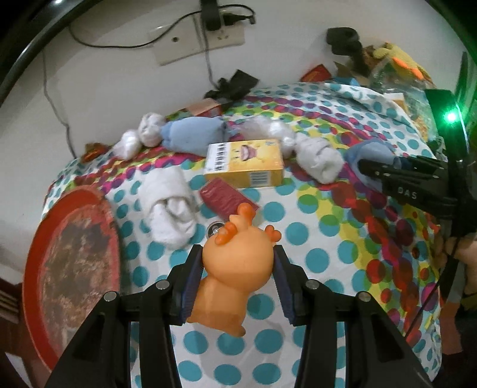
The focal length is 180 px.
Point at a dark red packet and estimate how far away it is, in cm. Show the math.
Position in the image: (228, 201)
Opposite edges: (217, 215), (236, 189)
Span in the image = √((236 - 217)² + (215 - 189)²) = 32 px
True span ≈ 3.0 cm
Depth = focal length × true span / span in the image = 180 × 3.0 / 32 = 16.9 cm
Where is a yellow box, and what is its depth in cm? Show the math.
Position in the image: (244, 165)
Opposite edges: (204, 166), (282, 162)
Span in the image = √((282 - 204)² + (166 - 162)²) = 78 px
True span ≈ 8.6 cm
Depth = focal length × true span / span in the image = 180 × 8.6 / 78 = 19.8 cm
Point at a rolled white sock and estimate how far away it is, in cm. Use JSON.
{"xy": [170, 208], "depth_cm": 16.8}
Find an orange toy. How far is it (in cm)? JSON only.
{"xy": [235, 268], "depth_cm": 9.5}
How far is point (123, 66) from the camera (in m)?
0.222
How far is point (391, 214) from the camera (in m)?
0.161
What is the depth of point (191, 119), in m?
0.227
